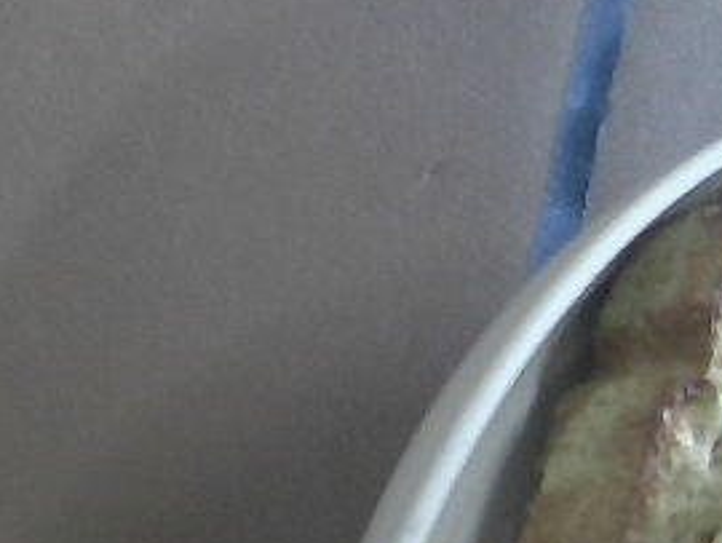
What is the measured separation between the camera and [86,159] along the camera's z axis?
0.606ft

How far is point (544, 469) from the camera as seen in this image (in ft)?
0.548

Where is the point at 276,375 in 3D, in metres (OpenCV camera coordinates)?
(-0.014, 0.017, 0.202)

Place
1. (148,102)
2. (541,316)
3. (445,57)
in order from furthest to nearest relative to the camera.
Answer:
(445,57) > (148,102) > (541,316)

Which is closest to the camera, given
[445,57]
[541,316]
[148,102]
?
[541,316]

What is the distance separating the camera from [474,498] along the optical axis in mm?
170

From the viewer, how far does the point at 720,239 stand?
167mm

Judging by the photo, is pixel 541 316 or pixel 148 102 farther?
pixel 148 102

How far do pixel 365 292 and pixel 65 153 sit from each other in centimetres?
5.6

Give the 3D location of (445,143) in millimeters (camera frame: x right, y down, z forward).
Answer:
(14, -22, 213)

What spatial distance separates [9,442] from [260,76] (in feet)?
0.227

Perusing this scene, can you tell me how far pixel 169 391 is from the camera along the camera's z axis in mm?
194

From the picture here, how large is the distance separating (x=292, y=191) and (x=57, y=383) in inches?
1.91

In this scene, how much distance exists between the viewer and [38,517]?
7.34 inches

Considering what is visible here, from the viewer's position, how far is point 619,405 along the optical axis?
0.161 metres

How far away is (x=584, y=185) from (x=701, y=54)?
36 mm

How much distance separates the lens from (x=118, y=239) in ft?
0.617

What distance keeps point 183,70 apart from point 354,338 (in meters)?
0.053

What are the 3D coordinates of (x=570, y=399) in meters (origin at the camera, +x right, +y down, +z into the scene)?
(0.027, 0.017, 0.170)

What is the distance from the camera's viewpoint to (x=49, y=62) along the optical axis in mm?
181
